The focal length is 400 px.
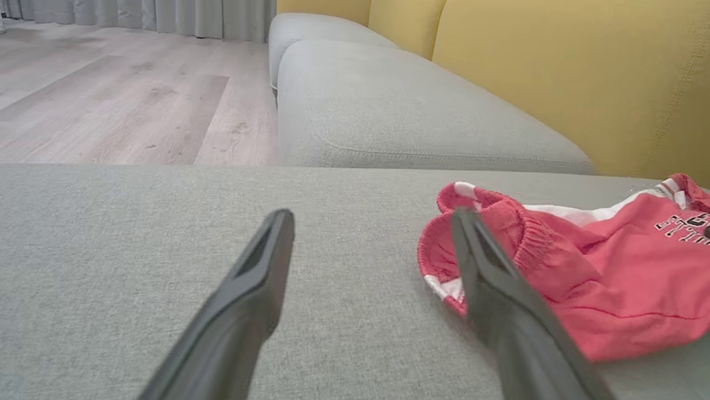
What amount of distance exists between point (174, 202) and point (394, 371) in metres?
0.224

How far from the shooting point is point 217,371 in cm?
6.3

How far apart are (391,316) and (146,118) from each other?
1540mm

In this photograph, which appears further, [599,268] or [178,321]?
[599,268]

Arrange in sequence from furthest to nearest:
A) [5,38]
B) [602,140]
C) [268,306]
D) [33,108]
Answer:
[5,38]
[33,108]
[602,140]
[268,306]

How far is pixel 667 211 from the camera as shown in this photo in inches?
13.48

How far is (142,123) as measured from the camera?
4.771ft

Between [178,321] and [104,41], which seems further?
[104,41]

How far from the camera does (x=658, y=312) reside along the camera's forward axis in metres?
0.227

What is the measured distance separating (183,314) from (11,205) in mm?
195

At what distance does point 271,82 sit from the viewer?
1.736m

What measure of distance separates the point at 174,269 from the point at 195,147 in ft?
3.844

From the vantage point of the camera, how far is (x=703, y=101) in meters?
0.632

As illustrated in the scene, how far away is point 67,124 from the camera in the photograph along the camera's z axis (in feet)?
4.483

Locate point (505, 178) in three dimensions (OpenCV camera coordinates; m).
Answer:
(0.180, -0.026, 0.472)

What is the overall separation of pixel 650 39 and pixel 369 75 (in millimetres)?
550

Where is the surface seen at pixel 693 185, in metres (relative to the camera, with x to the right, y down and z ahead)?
(0.377, -0.016, 0.423)

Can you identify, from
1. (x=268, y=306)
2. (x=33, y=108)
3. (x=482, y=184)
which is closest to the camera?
(x=268, y=306)

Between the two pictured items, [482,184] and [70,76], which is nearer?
[482,184]

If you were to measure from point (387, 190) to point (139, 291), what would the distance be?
230 mm

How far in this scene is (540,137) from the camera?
72.8 centimetres

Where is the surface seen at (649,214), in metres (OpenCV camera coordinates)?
(0.259, 0.013, 0.338)

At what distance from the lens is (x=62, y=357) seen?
193 mm
